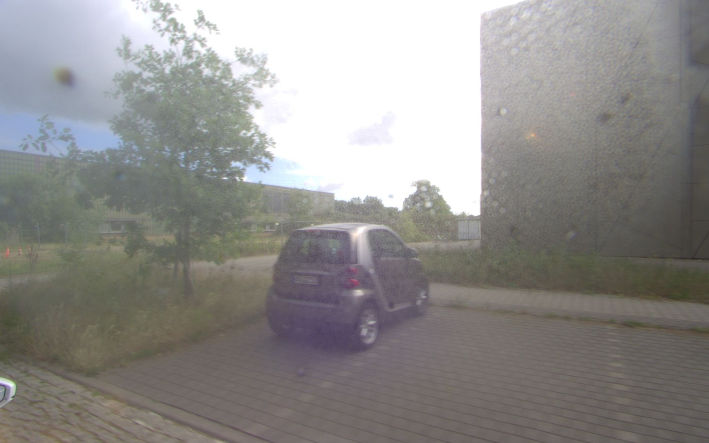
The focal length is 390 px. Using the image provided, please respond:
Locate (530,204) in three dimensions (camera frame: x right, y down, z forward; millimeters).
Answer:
(7081, -645, 15561)

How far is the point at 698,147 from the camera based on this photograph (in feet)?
42.3

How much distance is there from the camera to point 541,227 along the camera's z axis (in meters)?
15.3

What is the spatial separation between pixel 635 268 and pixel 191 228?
9238 mm

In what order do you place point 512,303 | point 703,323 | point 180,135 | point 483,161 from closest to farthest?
point 703,323 → point 512,303 → point 180,135 → point 483,161

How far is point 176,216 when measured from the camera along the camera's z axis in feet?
22.1

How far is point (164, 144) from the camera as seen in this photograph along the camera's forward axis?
7.08m

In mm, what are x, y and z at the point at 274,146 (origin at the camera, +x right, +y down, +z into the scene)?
(-1547, -1396, 7553)

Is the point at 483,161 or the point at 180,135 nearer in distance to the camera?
the point at 180,135

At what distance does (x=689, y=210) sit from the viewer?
42.4 ft

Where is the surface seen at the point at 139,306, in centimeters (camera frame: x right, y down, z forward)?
(-330, 125, 594)

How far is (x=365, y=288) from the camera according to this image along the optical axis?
4869 mm

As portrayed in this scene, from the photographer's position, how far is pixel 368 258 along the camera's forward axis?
5.13 metres

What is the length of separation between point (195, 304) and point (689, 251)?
604 inches

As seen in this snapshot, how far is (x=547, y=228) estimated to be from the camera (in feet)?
49.9

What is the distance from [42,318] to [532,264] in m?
9.48

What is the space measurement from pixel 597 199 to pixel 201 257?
13957mm

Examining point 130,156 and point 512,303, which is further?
point 512,303

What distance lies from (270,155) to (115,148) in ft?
8.70

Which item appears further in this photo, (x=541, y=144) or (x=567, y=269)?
(x=541, y=144)

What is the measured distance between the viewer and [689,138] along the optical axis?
13.0 meters

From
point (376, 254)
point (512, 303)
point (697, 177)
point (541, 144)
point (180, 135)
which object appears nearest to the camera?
point (376, 254)

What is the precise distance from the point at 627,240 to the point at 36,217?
43097mm
